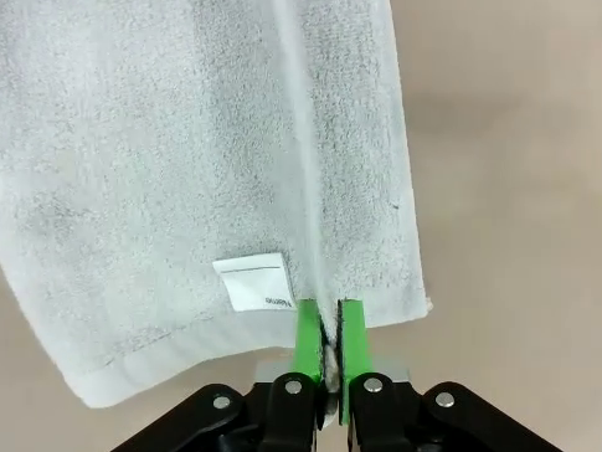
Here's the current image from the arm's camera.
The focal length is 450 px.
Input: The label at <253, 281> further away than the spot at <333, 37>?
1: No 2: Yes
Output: 2
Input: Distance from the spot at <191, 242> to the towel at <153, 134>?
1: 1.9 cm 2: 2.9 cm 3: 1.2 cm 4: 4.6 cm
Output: 4
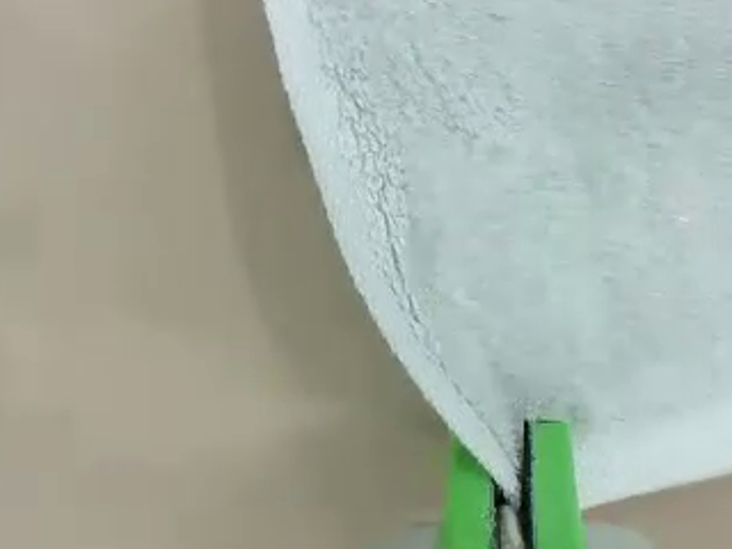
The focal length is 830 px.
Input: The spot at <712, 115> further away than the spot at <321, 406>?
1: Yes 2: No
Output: 2
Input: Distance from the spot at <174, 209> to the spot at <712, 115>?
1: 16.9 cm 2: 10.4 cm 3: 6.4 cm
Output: 2
